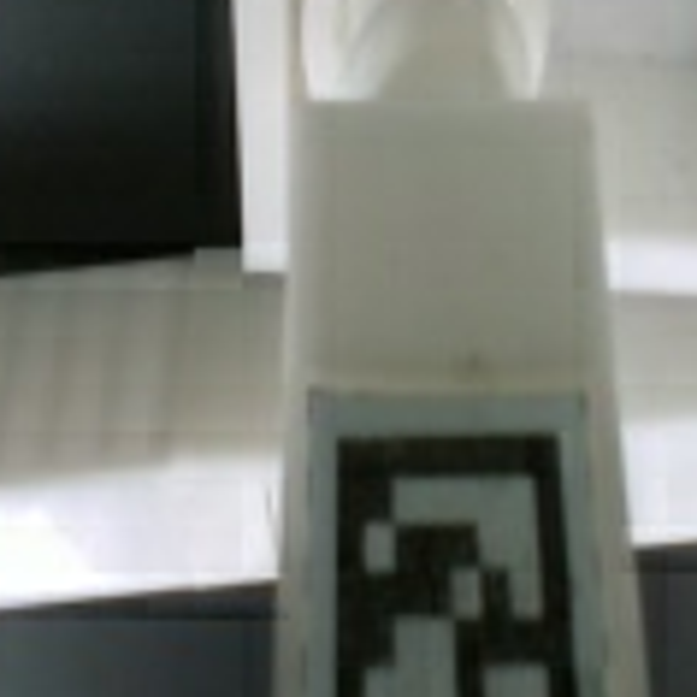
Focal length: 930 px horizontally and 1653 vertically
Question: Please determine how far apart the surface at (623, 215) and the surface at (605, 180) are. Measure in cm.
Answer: The distance is about 0.5 cm.

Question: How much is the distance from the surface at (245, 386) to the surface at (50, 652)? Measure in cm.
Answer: Best guess: 10.0 cm.

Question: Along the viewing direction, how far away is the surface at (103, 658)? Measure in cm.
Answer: 24.1 cm or so.

